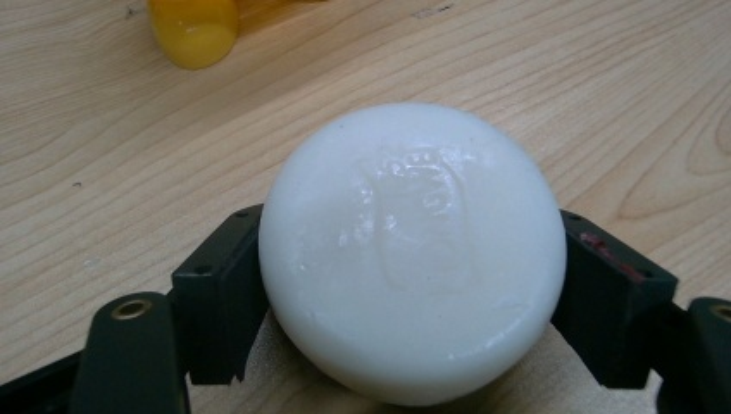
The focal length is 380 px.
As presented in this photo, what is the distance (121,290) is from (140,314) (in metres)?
0.057

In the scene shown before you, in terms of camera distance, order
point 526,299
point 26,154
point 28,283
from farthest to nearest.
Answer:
point 26,154 → point 28,283 → point 526,299

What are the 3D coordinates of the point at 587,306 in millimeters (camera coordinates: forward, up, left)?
(73, -19, -43)

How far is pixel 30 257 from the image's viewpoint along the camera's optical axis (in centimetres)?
11.2

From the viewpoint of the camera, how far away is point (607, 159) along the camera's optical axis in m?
0.123

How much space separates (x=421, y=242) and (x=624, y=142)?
0.100 metres

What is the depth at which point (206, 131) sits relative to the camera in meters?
0.132

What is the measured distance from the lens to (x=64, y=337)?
102 millimetres

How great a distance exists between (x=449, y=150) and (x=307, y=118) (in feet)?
0.233

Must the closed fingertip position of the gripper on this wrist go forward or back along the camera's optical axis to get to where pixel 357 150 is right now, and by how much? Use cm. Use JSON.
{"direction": "back", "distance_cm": 3.5}

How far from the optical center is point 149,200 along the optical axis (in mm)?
120

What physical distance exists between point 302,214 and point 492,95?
3.77 inches

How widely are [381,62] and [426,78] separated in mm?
19

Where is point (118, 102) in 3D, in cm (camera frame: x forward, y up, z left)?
(14.0, 3.9, 9.3)

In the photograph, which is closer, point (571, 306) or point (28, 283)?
point (571, 306)

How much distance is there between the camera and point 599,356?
70mm

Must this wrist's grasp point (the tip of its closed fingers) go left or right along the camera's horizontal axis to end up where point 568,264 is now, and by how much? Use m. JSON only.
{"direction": "right", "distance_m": 0.033}

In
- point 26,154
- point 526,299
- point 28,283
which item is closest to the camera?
point 526,299

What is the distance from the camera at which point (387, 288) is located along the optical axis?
0.068 metres

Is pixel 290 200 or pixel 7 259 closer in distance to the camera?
pixel 290 200

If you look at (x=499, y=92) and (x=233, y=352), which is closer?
(x=233, y=352)

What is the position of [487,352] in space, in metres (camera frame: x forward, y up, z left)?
(0.064, -0.025, -0.021)

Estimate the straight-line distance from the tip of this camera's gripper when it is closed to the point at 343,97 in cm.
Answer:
5.7

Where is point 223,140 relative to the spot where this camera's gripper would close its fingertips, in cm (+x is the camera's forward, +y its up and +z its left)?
(1.7, 3.1, 5.9)

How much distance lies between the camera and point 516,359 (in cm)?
6.6

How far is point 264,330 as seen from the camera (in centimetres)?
9.7

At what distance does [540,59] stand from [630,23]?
0.149 feet
